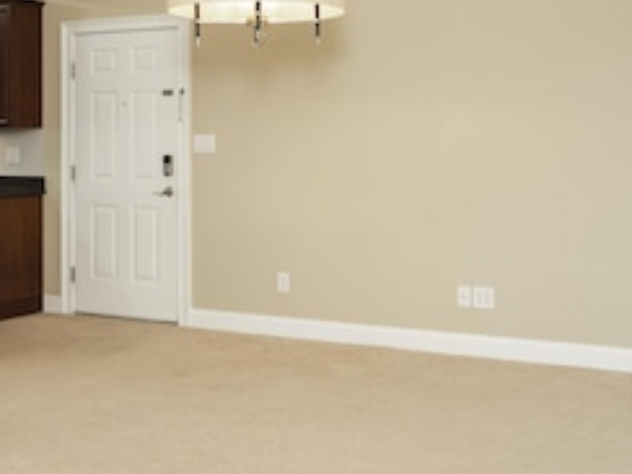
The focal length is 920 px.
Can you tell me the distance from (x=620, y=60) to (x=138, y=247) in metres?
3.50

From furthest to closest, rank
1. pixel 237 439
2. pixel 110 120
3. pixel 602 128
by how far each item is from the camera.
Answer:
pixel 110 120, pixel 602 128, pixel 237 439

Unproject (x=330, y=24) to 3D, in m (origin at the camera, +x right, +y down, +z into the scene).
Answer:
(0.09, -1.37, 5.86)

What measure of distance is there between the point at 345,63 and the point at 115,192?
204cm

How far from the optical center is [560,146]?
17.3ft

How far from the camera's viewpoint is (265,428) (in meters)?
4.15

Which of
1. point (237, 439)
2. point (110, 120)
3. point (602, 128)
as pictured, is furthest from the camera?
point (110, 120)

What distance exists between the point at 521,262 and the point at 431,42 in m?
1.43

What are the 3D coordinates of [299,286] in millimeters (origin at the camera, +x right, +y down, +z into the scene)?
(-117, 317, 6097)

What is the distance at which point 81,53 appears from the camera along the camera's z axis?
681 cm

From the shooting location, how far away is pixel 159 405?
4.49 metres

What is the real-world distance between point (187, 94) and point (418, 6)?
5.76 ft

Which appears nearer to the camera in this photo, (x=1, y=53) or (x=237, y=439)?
(x=237, y=439)

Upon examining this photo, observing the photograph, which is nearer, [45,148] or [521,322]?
[521,322]

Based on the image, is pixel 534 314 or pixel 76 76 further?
pixel 76 76

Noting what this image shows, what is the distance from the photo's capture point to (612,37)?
511cm

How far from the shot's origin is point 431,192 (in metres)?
5.62

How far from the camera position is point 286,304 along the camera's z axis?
6.16 metres

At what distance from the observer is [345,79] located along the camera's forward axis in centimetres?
584

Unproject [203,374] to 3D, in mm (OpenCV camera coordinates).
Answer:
(-630, 755, 5124)

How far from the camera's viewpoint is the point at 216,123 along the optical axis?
6.28 m

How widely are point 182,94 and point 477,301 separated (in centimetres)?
250

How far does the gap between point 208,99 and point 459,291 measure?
2.17 meters
